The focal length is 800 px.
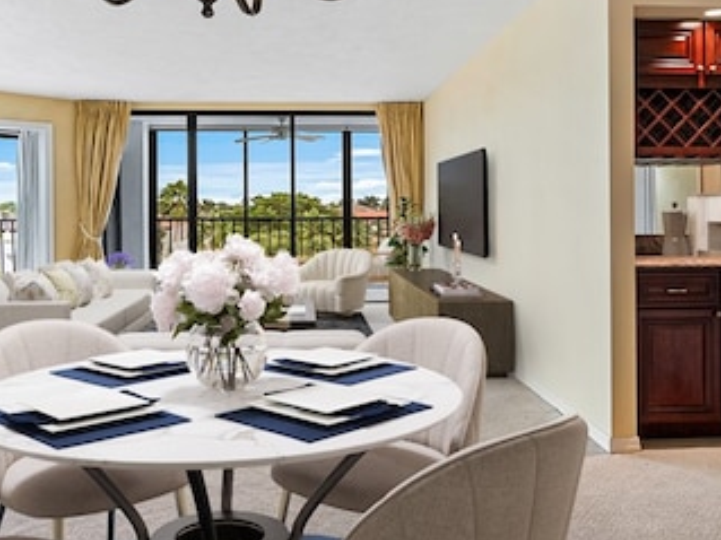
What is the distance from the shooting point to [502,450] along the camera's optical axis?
4.21ft

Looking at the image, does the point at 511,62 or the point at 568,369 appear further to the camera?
the point at 511,62

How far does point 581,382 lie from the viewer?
4097mm

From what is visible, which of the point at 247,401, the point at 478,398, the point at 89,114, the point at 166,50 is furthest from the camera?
the point at 89,114

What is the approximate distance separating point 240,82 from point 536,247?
3.90 metres

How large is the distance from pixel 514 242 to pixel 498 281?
57 centimetres

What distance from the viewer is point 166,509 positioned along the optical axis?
123 inches

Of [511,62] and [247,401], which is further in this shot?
[511,62]

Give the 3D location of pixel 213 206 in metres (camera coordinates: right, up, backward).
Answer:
(-1.79, 0.79, -9.69)

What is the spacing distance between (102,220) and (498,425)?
239 inches

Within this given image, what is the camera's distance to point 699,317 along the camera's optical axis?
12.6 ft

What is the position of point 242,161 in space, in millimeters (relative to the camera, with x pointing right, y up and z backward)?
(-1456, 1359, -9770)

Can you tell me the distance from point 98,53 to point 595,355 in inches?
173

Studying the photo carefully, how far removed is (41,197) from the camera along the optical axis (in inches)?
342

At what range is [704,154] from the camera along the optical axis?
13.5ft

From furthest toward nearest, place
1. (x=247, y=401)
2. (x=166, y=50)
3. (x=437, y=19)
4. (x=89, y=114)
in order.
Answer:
(x=89, y=114) > (x=166, y=50) > (x=437, y=19) > (x=247, y=401)

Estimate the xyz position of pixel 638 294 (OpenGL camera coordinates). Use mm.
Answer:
(1321, -109, -3815)

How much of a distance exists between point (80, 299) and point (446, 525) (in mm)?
5466

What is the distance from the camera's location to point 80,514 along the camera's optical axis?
83.6 inches

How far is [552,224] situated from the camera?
452 cm

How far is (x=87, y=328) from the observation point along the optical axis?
2.69 metres

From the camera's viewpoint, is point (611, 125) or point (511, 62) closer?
point (611, 125)

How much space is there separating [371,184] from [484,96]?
381 cm
